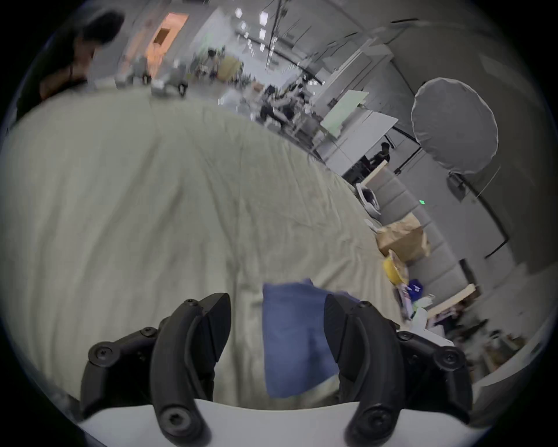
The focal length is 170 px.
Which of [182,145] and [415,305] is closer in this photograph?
[182,145]

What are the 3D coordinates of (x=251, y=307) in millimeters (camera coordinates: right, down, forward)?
(-35, 107, 194)

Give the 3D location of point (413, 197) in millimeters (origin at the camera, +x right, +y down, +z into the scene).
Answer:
(943, -186, 891)

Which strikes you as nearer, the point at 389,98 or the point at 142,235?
the point at 142,235

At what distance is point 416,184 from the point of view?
17.470 ft

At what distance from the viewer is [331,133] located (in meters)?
3.324

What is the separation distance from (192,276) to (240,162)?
1.072 feet

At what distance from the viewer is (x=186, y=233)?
0.654 ft

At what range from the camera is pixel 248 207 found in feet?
1.029

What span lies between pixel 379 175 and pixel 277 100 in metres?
3.368

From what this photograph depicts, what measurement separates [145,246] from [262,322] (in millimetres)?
172

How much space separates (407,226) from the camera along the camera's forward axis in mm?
628

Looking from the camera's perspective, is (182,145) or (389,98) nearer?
(182,145)

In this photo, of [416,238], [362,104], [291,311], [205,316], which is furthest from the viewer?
[362,104]

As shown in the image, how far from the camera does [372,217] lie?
102.5 cm

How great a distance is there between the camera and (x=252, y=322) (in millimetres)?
181

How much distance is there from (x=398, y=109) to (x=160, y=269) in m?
9.043

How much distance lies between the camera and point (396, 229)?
2.220ft

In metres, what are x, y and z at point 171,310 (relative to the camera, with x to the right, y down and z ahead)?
(-0.110, 0.089, 0.132)

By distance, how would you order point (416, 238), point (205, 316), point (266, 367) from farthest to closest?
point (416, 238), point (266, 367), point (205, 316)

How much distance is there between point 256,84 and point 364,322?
22.792 feet

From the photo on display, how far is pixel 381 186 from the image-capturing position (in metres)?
1.132

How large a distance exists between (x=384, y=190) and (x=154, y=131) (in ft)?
4.559
